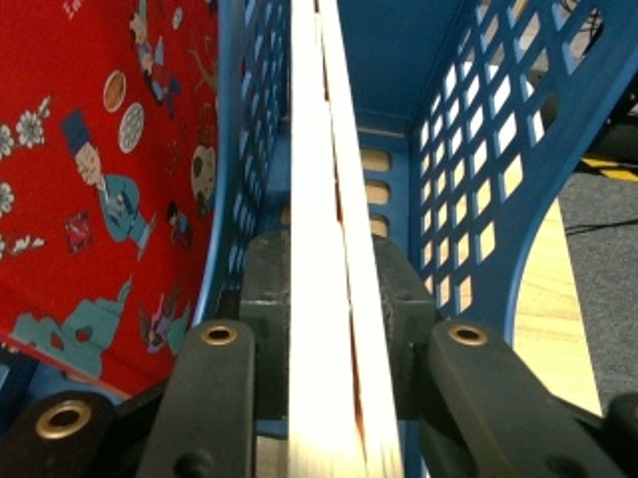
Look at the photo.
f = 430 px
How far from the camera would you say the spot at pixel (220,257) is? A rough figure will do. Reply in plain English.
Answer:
About 103 millimetres from the camera.
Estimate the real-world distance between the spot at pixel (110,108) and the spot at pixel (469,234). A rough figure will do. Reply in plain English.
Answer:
About 121 millimetres.
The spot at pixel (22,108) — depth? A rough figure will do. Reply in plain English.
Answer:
About 82 millimetres from the camera.
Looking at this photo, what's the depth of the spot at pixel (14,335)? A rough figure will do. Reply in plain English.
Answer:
It's 85 millimetres away.
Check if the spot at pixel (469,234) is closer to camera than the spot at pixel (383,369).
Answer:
no
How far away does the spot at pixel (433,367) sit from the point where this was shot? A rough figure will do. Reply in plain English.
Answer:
Its depth is about 71 millimetres.
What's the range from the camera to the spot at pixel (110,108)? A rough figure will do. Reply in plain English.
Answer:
It's roughly 111 millimetres from the lens.
